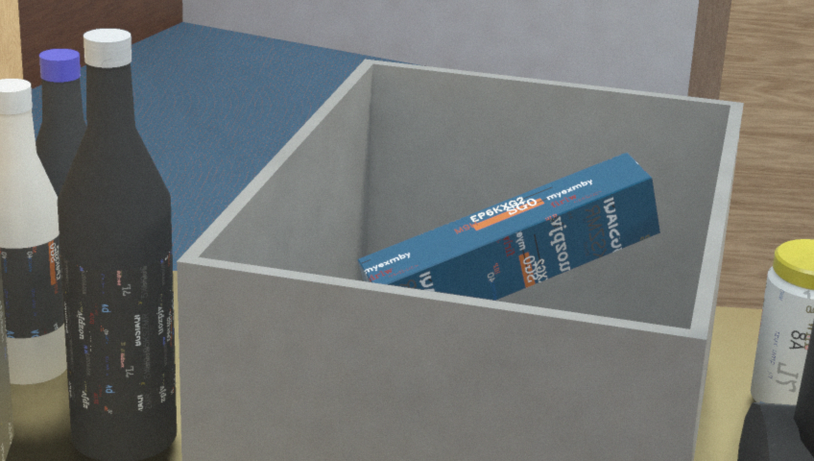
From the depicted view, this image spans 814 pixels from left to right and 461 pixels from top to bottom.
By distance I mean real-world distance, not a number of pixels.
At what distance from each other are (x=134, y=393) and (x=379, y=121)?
12.41 inches

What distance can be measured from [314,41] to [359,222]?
146.84 inches

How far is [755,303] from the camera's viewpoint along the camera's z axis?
2.545m

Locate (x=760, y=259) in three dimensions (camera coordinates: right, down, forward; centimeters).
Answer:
(58.0, 4.8, 251.3)

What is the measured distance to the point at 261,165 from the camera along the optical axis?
3.969m

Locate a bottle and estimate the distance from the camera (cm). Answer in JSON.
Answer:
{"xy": [116, 273], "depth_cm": 102.1}

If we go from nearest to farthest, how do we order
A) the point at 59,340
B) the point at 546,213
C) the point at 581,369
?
the point at 581,369 < the point at 546,213 < the point at 59,340

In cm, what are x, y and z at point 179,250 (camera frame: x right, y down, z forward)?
(-51.8, 4.5, 348.2)

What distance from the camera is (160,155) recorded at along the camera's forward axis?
157.84 inches

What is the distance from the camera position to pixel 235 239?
94.4 cm

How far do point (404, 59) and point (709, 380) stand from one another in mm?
3649

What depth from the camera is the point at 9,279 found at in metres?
1.138

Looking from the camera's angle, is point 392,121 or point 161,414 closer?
point 161,414

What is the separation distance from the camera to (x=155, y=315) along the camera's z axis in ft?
3.444

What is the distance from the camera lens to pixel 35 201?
1.124m

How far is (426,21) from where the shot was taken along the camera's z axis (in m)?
4.722

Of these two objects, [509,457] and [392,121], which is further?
[392,121]

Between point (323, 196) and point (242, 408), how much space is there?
0.864ft
